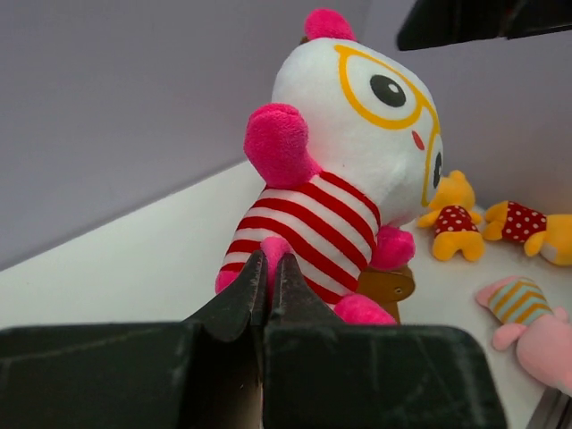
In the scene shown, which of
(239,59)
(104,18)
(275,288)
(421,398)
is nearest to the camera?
(421,398)

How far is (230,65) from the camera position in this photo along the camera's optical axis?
2.143 ft

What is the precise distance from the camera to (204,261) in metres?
0.62

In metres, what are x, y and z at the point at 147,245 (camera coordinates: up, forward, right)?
(-0.047, 0.629, -0.256)

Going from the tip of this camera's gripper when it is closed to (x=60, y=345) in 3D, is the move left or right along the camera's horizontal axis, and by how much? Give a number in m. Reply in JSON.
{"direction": "left", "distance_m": 0.016}

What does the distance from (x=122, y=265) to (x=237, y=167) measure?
1.098 feet

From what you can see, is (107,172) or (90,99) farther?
(107,172)

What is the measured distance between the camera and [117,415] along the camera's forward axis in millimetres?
29

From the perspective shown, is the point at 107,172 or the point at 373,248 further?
the point at 107,172

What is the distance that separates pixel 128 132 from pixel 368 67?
516 millimetres

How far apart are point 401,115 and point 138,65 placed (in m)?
0.49

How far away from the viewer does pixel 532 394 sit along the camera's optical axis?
0.50 metres

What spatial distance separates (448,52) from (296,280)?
0.81m

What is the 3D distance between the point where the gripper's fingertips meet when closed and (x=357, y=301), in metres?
0.05

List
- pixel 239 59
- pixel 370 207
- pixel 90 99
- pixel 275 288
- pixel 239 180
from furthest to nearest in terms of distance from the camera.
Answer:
pixel 239 180 > pixel 239 59 > pixel 90 99 > pixel 370 207 > pixel 275 288

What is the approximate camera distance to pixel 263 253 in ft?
0.45

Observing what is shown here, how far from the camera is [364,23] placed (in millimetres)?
837

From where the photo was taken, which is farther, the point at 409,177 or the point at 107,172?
the point at 107,172

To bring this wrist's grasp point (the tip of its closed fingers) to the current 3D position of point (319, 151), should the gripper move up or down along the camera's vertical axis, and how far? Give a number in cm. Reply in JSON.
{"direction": "up", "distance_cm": 5.0}

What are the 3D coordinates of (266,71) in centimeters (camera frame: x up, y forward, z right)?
(30.8, 72.3, -4.5)

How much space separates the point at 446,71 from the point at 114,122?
676 millimetres

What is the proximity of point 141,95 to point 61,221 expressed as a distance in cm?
25.6

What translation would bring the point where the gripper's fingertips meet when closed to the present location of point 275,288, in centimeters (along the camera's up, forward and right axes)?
(-0.4, -4.7, 0.2)

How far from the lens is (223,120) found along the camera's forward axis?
71.8 cm

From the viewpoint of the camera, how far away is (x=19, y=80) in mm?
443

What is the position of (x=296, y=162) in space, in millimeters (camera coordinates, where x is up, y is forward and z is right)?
(26, 156, 3)

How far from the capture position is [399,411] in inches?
1.14
